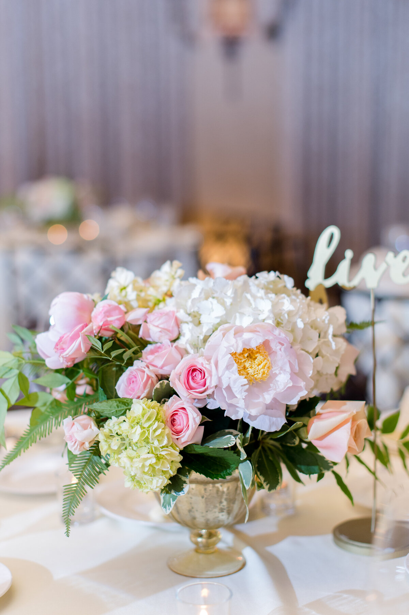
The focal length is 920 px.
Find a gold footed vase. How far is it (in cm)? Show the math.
Position in the image: (207, 523)
Edge pixels: (201, 577), (215, 479)
Size in pixels = sqrt((215 - 201)^2 + (577 - 479)^2) = 99 px
Actual size: about 13.1 cm
Distance = focal length * actual size / size in pixels = 920 * 13.1 / 99 = 121.7 cm
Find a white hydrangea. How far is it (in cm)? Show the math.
Position in the image: (263, 309)
Edge pixels: (173, 291), (346, 342)
Size in pixels = sqrt((346 - 173)^2 + (342 - 291)^2) = 180 px
Actual size: about 22.7 cm
Distance = focal length * actual size / size in pixels = 920 * 22.7 / 180 = 116.0 cm
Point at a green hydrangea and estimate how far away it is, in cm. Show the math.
Position in the image: (142, 446)
Edge pixels: (128, 410), (159, 490)
Size in pixels = sqrt((159 - 128)^2 + (490 - 410)^2) = 86 px
Actual size: about 10.2 cm
Distance = focal length * actual size / size in pixels = 920 * 10.2 / 86 = 109.1 cm
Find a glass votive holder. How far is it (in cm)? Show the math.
Position in the image: (85, 503)
Edge pixels: (58, 470), (91, 521)
Size in pixels = sqrt((91 - 58)^2 + (521 - 470)^2) = 61 px
Actual size: about 9.0 cm
Distance = focal length * actual size / size in pixels = 920 * 9.0 / 61 = 135.7 cm
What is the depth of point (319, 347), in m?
1.178
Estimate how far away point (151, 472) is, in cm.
108.4
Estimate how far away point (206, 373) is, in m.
1.095
